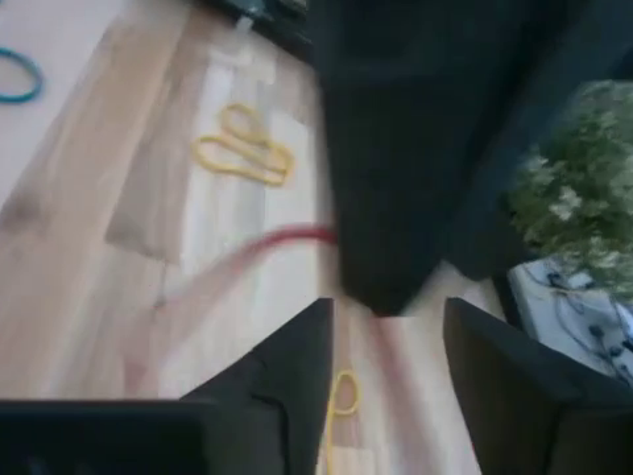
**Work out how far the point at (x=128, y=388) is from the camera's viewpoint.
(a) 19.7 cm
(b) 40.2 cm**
a

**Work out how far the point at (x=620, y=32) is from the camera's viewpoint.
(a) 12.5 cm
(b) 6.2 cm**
b

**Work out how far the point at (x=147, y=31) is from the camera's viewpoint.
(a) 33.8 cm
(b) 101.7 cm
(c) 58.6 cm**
a

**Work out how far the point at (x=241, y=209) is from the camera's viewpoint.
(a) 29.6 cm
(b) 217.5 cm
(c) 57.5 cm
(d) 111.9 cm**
a

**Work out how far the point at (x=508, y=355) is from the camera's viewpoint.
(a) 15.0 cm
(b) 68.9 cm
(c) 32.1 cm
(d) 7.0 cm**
d

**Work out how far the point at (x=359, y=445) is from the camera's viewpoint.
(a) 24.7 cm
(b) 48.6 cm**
a

